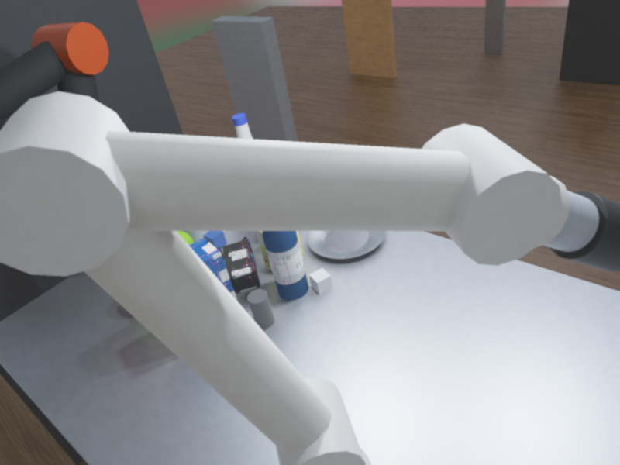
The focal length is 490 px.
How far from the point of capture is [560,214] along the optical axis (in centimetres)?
42.7

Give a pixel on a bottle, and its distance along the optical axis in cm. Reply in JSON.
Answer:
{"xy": [286, 263], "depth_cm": 87.7}

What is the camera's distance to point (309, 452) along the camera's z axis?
50.0 cm

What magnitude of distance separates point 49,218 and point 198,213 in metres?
0.089

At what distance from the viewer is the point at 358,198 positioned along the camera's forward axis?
0.364 meters

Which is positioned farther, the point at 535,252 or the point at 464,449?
the point at 535,252

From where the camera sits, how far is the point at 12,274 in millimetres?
1211

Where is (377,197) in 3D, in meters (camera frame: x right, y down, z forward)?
(0.051, -0.026, 0.369)

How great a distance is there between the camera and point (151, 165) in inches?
12.53

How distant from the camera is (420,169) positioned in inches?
14.99

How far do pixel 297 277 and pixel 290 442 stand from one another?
0.426m

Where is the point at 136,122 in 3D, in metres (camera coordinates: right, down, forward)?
(-0.473, -0.299, 1.350)

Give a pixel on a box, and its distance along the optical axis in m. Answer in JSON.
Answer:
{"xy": [240, 266], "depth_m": 0.969}

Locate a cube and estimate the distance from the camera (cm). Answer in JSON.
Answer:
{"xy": [215, 238], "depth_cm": 108.6}

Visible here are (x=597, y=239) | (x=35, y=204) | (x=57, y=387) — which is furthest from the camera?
(x=57, y=387)

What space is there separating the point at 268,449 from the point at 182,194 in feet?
1.622

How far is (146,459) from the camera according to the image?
0.712 m

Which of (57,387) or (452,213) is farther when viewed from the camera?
(57,387)

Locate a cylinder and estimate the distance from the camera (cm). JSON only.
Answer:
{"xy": [261, 308], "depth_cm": 85.4}

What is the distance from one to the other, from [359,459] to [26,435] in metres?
1.557

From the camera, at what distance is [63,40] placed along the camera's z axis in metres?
0.860
